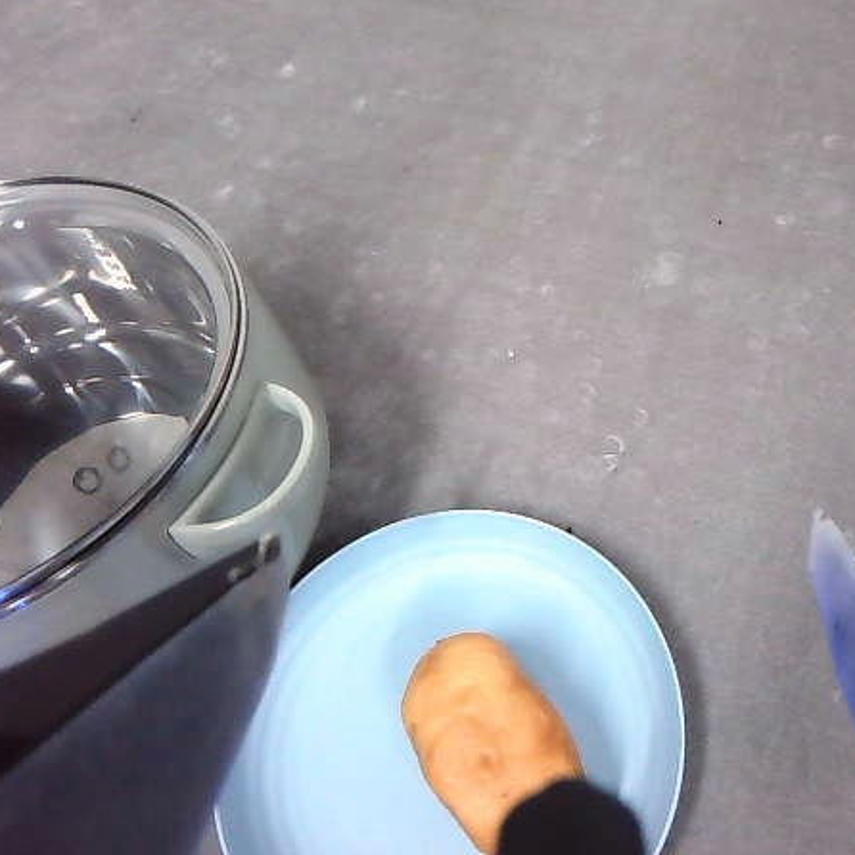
**Rotate the picture 90 degrees clockwise: which edge, top or bottom, is the plate seen at x=579, y=606 now closer to? Answer in JSON.**
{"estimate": "bottom"}

**Which side border of the image, right or left, has less space between it and the plate seen at x=579, y=606? Answer in JSON.**
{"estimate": "right"}

